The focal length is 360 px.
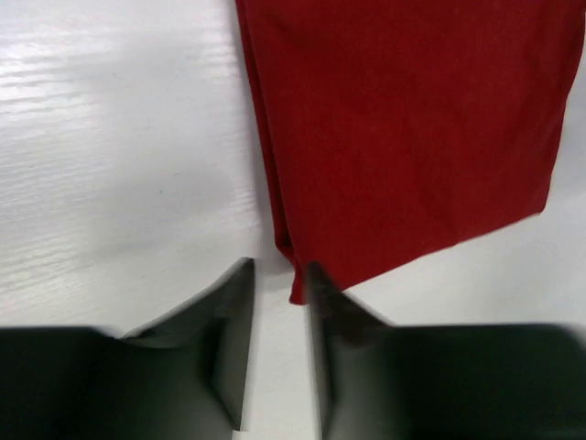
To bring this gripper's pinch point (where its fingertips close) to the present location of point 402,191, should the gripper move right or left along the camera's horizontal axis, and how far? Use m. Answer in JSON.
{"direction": "right", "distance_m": 0.072}

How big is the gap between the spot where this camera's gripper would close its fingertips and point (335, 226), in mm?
64

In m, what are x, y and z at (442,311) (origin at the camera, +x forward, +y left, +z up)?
(0.292, -0.120, -0.070)

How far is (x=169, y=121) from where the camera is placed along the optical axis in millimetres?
166

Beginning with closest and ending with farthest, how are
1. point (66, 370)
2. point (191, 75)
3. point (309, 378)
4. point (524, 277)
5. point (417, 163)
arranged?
point (66, 370), point (191, 75), point (417, 163), point (309, 378), point (524, 277)

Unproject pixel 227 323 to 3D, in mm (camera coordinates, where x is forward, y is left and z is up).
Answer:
(89, 17, -24)

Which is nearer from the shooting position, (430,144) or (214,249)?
(214,249)

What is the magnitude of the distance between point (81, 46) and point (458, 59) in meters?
0.198

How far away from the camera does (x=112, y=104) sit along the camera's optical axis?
0.507 feet

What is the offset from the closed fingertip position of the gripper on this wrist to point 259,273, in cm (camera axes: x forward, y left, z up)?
(6.3, 1.5, -1.2)

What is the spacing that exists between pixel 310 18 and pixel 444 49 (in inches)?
3.42

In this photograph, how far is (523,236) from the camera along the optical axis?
302 mm

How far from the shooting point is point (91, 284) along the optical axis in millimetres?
176

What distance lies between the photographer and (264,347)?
23.2 centimetres

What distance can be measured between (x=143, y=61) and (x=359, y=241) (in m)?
0.146

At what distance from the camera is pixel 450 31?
0.665 feet

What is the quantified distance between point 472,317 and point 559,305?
0.132 m

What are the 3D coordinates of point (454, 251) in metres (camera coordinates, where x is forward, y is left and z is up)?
(0.273, -0.122, -0.020)

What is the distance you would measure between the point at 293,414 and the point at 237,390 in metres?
0.183

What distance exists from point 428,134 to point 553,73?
116mm

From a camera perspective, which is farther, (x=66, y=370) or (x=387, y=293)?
(x=387, y=293)

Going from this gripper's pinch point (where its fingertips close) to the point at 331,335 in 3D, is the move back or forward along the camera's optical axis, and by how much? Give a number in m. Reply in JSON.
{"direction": "back", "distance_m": 0.079}

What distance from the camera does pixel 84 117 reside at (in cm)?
15.2

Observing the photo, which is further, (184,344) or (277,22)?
(277,22)

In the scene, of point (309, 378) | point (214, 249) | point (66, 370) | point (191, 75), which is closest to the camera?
point (66, 370)

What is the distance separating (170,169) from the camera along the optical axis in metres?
0.173

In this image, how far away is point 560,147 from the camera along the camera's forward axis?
11.13 inches
